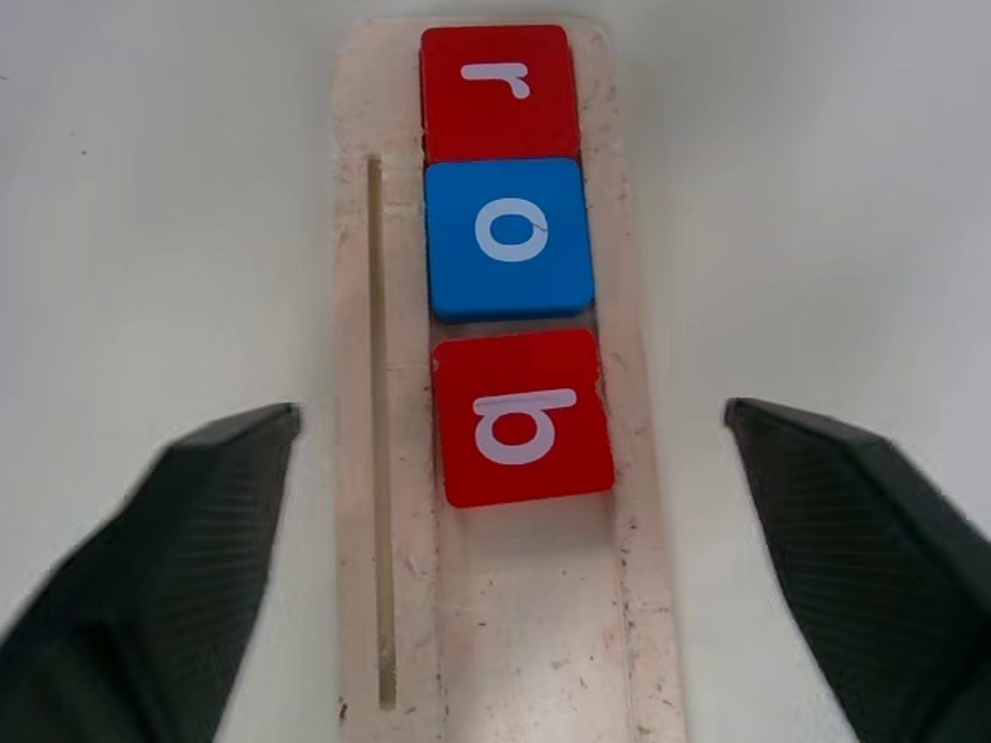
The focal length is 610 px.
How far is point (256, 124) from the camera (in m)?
0.137
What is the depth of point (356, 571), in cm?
11.4
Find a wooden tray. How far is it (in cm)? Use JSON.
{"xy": [504, 623], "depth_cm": 11.6}
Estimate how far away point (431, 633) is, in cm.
11.3
